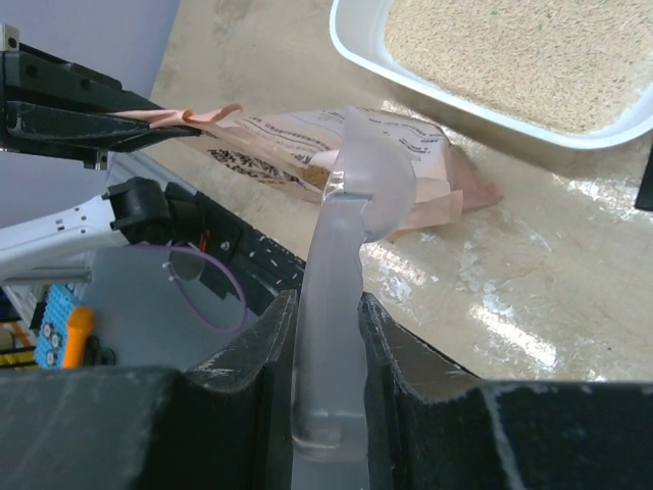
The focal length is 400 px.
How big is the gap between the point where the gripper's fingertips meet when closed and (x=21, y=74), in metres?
0.255

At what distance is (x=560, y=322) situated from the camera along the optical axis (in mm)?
404

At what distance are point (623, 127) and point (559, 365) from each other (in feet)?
0.783

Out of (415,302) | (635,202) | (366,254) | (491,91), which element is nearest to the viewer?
(635,202)

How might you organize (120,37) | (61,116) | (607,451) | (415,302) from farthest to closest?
(120,37) → (415,302) → (61,116) → (607,451)

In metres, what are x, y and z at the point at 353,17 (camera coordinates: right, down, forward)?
(0.022, -0.276, 0.471)

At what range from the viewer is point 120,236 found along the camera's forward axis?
545 mm

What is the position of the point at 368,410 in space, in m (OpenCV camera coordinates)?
(0.009, 0.044, 0.109)

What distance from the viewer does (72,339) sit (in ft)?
2.618

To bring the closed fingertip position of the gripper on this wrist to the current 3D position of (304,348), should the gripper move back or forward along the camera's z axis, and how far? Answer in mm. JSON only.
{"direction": "back", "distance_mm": 24}

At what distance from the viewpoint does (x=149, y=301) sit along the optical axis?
734 millimetres

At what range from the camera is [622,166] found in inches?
14.89

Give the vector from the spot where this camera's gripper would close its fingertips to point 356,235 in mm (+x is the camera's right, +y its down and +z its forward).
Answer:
(10, -24, 6)

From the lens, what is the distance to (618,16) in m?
0.376

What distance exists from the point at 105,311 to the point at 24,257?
0.330 meters

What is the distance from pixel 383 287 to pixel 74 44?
25.61 inches

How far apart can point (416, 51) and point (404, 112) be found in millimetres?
72

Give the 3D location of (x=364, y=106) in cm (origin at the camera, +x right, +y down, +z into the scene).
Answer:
(3.9, -18.8, 52.2)

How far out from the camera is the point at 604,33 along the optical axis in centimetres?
38.1

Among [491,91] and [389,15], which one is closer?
[491,91]

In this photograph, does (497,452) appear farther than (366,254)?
No

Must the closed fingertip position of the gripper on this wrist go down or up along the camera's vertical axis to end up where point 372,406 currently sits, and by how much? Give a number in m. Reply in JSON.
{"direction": "down", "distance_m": 0.020}

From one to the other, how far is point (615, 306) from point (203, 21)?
28.95 inches

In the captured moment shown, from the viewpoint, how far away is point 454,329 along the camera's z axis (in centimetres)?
45.9

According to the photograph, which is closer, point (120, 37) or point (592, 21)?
point (592, 21)

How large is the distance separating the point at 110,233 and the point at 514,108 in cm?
51.8

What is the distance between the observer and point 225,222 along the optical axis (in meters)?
0.637
